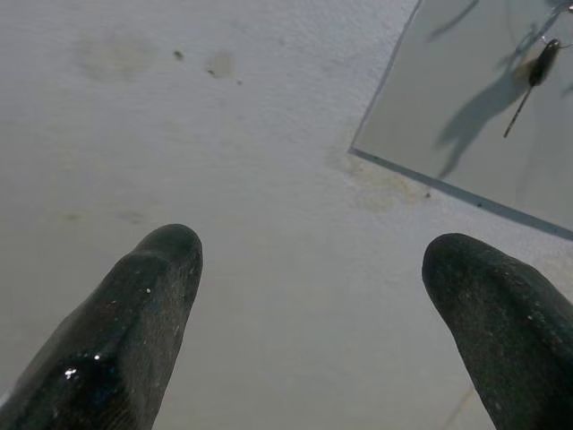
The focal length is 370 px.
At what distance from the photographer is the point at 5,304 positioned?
45.3 cm

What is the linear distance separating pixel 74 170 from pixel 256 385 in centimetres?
34.5

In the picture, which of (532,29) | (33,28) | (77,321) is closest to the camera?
(77,321)

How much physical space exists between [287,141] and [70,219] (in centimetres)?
25.7

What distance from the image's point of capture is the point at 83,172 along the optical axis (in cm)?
37.7

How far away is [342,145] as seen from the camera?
349 millimetres

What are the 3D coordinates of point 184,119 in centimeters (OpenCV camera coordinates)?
(-10.2, -9.0, 34.9)

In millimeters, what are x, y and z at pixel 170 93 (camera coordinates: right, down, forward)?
(-113, -112, 340)

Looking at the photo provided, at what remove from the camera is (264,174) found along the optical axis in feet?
1.199

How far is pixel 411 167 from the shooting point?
35.3 centimetres

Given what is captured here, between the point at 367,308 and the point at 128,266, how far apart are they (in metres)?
0.385

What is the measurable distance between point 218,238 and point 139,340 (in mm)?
339

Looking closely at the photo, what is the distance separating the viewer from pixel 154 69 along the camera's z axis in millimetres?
332

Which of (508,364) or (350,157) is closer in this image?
(508,364)

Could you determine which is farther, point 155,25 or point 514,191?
point 514,191

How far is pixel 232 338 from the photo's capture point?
455mm

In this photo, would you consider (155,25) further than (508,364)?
Yes

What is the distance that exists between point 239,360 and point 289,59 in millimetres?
363

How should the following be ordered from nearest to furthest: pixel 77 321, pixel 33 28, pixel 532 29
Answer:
pixel 77 321 → pixel 532 29 → pixel 33 28

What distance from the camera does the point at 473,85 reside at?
1.043 feet

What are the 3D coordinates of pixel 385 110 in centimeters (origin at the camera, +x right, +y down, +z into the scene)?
(8.5, -9.4, 33.2)

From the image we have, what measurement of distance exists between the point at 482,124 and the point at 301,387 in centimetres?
38.2

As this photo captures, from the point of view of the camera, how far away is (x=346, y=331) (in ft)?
1.446
